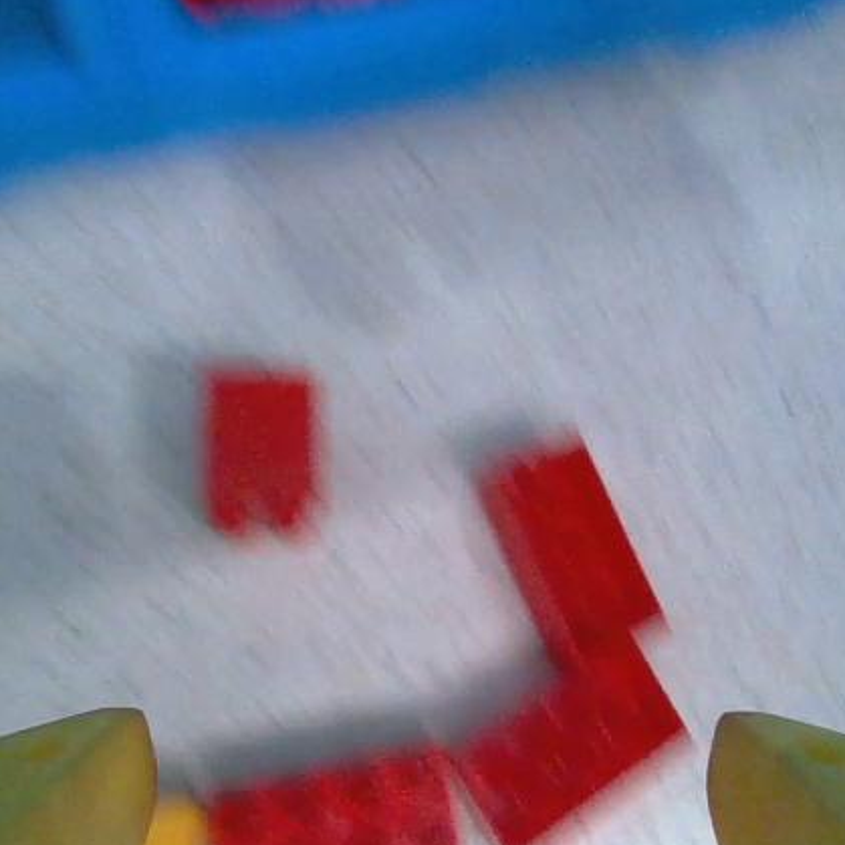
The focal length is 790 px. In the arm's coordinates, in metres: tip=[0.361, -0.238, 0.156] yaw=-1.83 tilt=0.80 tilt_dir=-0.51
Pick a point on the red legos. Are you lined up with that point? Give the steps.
Red legos: pixel (569, 729)
Where the gripper would land if lowered straight down: (312, 725)
Error right in the picture ≈ 0.070 m
Error up in the picture ≈ 0.000 m
Picture right, in the arm's axes = (cos(yaw), sin(yaw)) = (cos(-1.83), sin(-1.83)) = (-0.256, -0.967)
Picture up, in the arm's axes = (-sin(yaw), cos(yaw)) = (0.967, -0.256)
Move = error right × picture right + error up × picture up = 0.070 × (-0.256, -0.967) + 0.000 × (0.967, -0.256) = (-0.018, -0.068) m
Target = tip + move = (0.361, -0.238) + (-0.018, -0.068) = (0.343, -0.306) m
Distance to move = √((-0.018)² + (-0.068)²) = 0.070 m
Lined up (within 0.02 m)? 0.070 ≥ 0.02, so no
